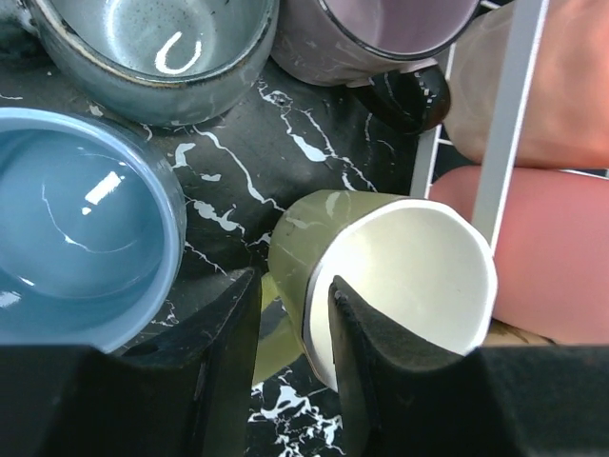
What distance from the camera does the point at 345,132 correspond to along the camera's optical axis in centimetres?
24.1

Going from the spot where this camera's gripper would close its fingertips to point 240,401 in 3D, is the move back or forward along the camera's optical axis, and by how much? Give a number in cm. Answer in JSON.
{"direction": "back", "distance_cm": 5.1}

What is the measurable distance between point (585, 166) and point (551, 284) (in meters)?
0.059

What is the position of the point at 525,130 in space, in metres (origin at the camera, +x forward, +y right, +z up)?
(0.166, 0.102, 0.045)

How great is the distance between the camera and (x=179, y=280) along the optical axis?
22.3 cm

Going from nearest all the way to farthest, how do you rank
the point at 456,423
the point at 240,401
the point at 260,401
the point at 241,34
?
the point at 456,423, the point at 240,401, the point at 241,34, the point at 260,401

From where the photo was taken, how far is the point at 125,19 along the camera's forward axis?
18.9 centimetres

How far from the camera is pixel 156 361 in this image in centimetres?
6.3

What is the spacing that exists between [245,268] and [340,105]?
12.0cm

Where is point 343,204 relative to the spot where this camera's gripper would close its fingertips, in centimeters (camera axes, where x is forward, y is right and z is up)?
(0.9, 2.1, 3.0)

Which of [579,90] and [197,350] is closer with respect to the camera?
[197,350]

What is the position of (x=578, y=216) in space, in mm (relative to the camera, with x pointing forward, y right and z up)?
(144, 110, 6)

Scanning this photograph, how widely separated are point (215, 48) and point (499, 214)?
0.168 metres

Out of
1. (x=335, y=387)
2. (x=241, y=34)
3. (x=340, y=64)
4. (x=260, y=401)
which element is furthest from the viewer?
(x=260, y=401)

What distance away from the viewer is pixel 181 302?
0.226 m

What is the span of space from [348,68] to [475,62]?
0.221 feet

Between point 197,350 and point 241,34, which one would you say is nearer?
point 197,350

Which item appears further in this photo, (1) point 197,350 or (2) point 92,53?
(2) point 92,53

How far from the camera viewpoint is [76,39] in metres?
0.113

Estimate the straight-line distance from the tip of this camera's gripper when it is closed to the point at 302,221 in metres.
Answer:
0.037

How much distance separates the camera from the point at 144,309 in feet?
0.456

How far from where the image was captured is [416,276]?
174 mm

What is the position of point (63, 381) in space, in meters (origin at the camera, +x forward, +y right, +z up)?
(0.032, -0.020, -0.013)

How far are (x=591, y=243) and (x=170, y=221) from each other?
0.155 meters

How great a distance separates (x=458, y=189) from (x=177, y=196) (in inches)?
5.50

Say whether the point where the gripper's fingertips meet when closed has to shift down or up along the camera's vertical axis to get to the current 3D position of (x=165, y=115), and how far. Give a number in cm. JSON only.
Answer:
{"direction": "up", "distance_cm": 6.5}

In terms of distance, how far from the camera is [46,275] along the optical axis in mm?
194
